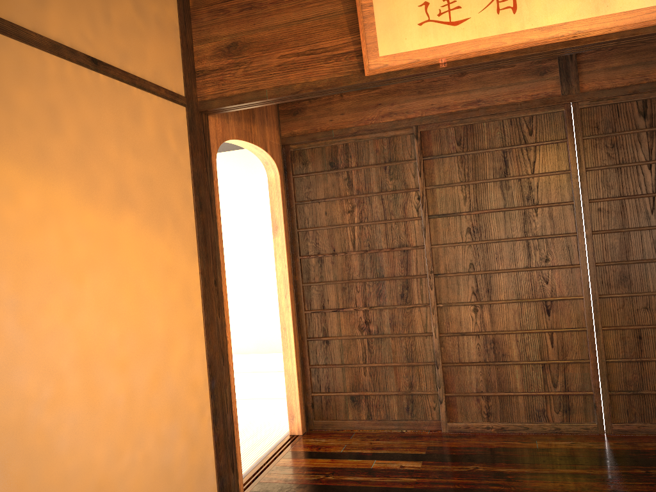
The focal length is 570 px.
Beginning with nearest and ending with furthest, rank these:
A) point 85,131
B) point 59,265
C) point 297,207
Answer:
point 59,265 < point 85,131 < point 297,207

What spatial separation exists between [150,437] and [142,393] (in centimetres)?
19

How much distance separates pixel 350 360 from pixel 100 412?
2147mm

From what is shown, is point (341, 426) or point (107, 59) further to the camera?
point (341, 426)

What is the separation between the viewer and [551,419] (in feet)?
11.5

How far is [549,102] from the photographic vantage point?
347 centimetres

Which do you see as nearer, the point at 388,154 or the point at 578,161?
the point at 578,161

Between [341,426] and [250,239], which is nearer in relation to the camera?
[341,426]

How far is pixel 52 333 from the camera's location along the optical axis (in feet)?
5.99

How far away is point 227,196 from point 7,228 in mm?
5641

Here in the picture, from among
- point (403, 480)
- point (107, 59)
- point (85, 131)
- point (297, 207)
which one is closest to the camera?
point (85, 131)

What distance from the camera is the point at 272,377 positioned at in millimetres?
5740

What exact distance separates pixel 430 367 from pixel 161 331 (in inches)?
78.2

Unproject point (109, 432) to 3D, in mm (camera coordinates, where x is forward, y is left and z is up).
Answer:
(2042, 784, -728)

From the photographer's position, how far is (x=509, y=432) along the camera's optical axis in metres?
3.54

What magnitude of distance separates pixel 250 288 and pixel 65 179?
5.35 m

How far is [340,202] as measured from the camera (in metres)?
3.93

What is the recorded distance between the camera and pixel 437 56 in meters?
2.52

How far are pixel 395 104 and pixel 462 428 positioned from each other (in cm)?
214

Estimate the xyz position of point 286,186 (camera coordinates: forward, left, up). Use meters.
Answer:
(4.00, 0.29, 0.30)

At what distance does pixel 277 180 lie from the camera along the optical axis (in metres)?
3.92

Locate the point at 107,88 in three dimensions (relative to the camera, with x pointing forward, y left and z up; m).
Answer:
(2.21, 0.86, 0.55)

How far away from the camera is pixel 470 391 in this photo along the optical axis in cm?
363
